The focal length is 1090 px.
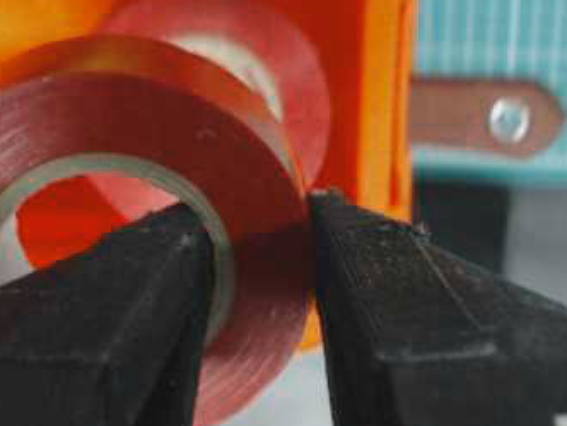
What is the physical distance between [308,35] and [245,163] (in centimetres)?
14.0

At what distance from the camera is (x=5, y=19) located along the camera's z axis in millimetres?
299

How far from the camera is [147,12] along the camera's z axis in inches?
8.94

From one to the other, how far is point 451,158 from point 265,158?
36.3cm

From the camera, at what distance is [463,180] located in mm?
506

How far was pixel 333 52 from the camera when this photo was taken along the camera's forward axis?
0.28 m

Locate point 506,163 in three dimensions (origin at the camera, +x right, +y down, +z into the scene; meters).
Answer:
(0.106, -0.023, 0.515)

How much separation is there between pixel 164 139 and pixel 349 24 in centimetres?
13.9

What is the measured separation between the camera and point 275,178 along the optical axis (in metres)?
0.15

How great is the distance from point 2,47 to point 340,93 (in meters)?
0.10

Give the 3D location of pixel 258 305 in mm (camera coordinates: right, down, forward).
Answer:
(-4, 13, 157)

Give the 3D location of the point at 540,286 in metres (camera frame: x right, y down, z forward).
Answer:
(0.126, 0.036, 0.536)

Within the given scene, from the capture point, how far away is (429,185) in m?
0.51

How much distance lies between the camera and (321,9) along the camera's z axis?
0.28 metres

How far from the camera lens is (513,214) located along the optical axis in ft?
1.72

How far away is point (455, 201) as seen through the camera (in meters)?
0.51
